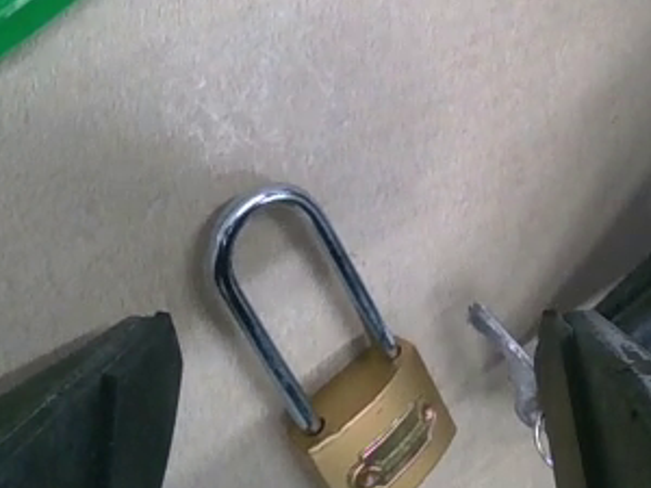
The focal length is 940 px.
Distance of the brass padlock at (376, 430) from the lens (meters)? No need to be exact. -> 0.18 m.
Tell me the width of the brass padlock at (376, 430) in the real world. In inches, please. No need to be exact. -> 1 in.
